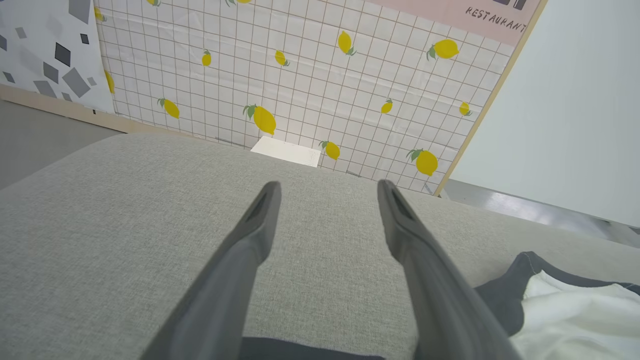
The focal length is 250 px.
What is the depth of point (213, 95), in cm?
80.9
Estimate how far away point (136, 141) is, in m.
0.34
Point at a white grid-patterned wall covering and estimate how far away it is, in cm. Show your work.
Location: (323, 94)
Edges: (98, 24), (476, 117)
Apparent size = √((476 - 98)² + (117 - 24)²) = 389 px
Physical size ≈ 119.8 cm
Depth = focal length × physical size / apparent size = 250 × 119.8 / 389 = 77.0 cm
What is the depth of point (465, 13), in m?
0.62
